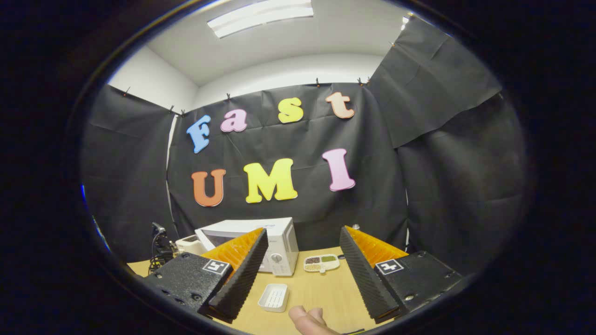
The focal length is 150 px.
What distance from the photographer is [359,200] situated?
852mm

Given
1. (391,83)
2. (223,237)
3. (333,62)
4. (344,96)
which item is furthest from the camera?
(333,62)

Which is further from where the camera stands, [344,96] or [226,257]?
[344,96]

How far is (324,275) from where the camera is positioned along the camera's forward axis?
1.459ft

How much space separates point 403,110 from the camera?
66.0 cm

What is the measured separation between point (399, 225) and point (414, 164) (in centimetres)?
45.3

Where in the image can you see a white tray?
(274, 297)

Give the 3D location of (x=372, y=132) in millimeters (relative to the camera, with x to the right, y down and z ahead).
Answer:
(498, -289, 896)

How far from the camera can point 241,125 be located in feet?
3.377

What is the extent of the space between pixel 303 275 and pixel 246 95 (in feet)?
4.798

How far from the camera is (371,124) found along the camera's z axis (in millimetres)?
904

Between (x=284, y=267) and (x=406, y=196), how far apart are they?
2.776 ft

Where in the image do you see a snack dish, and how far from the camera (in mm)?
[321, 263], 555 mm

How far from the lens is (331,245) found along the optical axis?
80.4 centimetres

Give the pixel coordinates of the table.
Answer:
(321, 293)

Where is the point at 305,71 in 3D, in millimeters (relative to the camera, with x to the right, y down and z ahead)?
(77, -1384, 1456)

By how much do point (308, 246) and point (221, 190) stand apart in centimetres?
71.5

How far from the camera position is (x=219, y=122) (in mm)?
1024

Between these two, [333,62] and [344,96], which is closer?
[344,96]

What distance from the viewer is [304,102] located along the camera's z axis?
3.409ft
